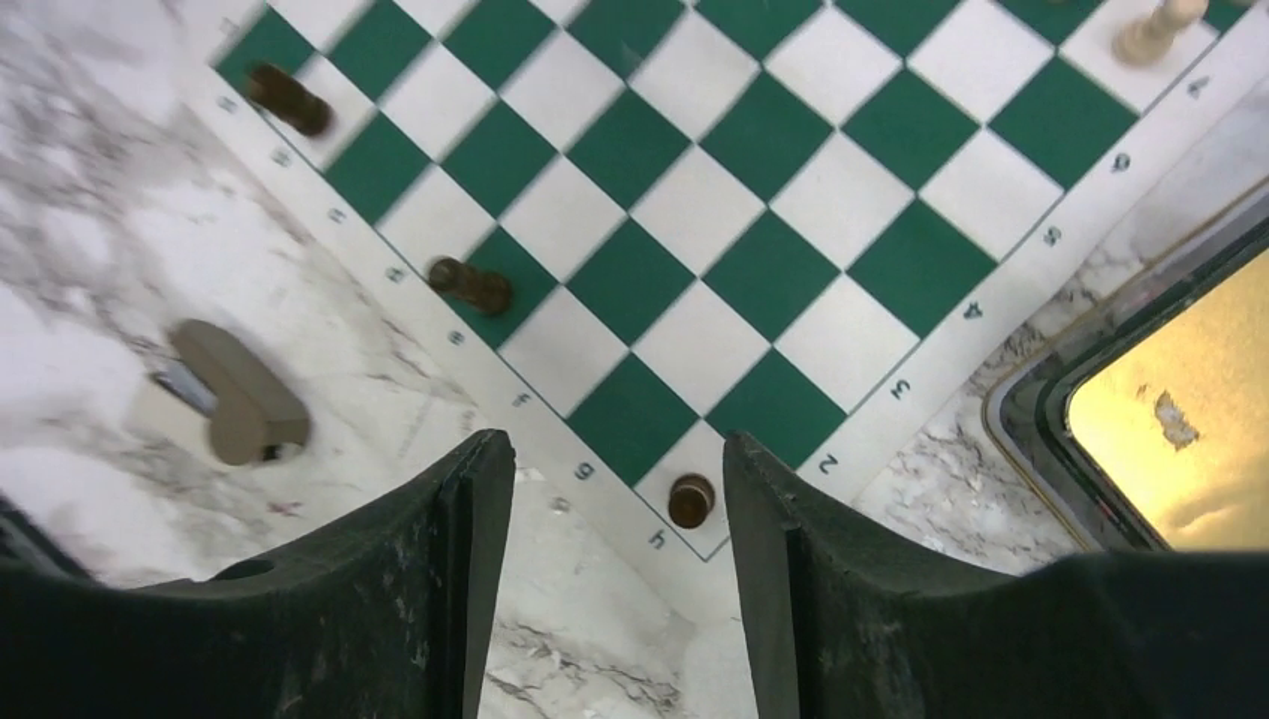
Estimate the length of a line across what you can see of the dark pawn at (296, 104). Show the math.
True size ≈ 3.6 cm
Edges: (248, 73), (328, 126)
Apparent size = √((328 − 248)² + (126 − 73)²) = 96 px
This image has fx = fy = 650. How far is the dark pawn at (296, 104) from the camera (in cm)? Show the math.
Distance = focal length × true size / apparent size = 650 × 3.6 / 96 = 24.4 cm
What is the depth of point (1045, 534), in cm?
22.1
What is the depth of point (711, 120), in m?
0.247
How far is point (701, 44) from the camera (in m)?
0.249
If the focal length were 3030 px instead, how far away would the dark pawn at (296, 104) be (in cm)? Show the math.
Distance = focal length × true size / apparent size = 3030 × 3.6 / 96 = 113.6 cm
